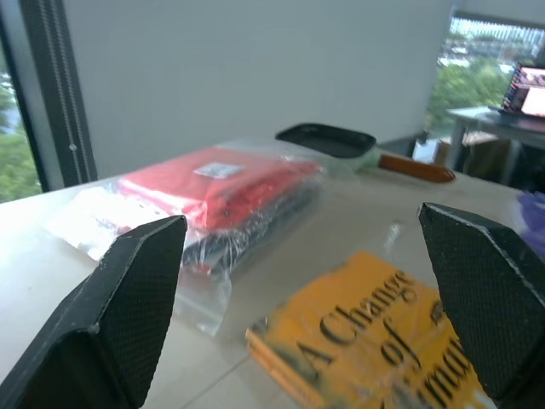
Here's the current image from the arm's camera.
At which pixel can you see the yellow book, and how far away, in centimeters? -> (375, 342), 22.9 cm
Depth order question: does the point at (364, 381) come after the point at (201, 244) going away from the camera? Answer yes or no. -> no
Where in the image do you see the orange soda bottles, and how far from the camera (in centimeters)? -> I can't find the orange soda bottles in this picture.
